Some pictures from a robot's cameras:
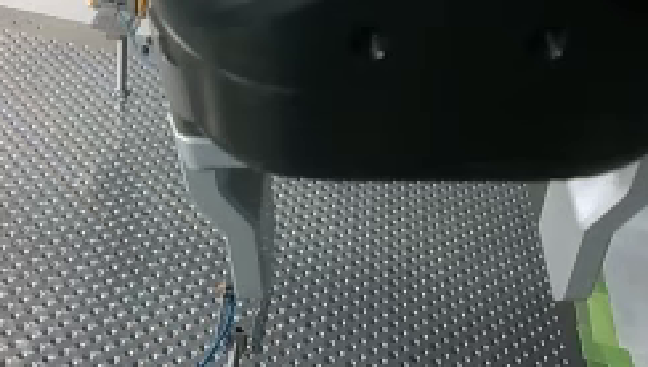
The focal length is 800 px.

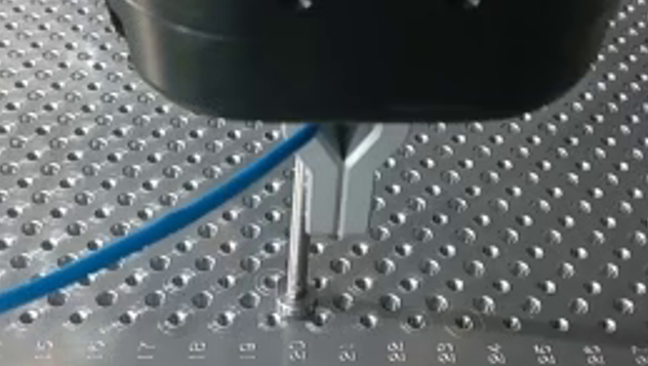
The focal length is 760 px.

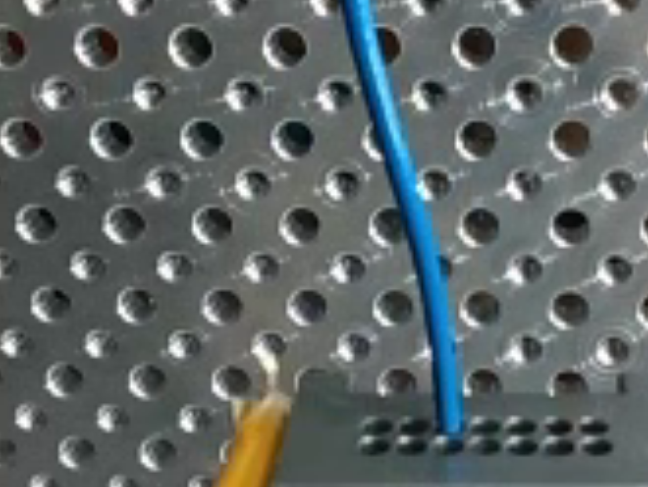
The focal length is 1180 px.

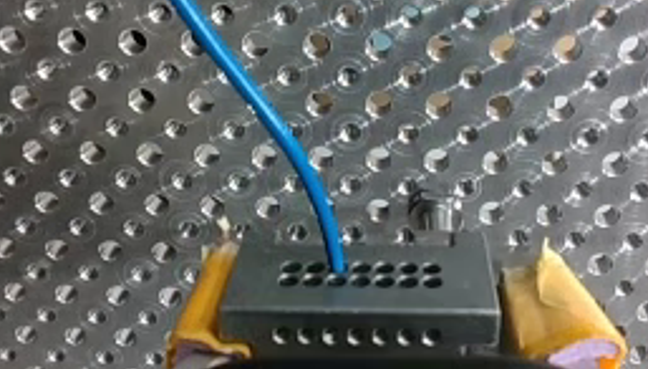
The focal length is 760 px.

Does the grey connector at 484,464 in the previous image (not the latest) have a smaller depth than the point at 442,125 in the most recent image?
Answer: Yep
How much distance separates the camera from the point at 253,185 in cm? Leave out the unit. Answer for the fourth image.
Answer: 27.3
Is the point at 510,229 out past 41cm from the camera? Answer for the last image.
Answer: Nope
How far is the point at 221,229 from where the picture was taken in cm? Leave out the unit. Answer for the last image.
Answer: 28.3
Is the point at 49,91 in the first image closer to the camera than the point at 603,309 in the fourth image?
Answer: Nope
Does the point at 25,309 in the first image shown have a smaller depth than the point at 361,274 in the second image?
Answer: Nope
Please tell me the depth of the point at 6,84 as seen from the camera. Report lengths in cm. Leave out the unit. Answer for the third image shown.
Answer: 26.7
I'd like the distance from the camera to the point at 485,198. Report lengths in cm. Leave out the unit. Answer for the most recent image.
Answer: 26.4
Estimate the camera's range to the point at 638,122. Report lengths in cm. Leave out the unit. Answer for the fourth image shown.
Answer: 24.6
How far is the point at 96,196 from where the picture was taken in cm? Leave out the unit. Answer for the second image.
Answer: 35.9
